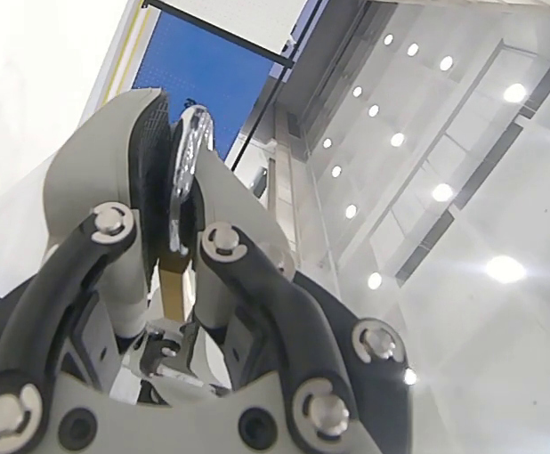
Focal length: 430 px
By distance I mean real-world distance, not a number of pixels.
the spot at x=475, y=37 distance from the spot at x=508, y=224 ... 2.68 meters
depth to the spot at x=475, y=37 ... 5.99 meters
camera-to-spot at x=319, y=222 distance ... 7.62 meters
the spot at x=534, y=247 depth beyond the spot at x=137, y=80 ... 1.76 meters
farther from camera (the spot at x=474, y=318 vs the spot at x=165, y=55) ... the spot at x=474, y=318
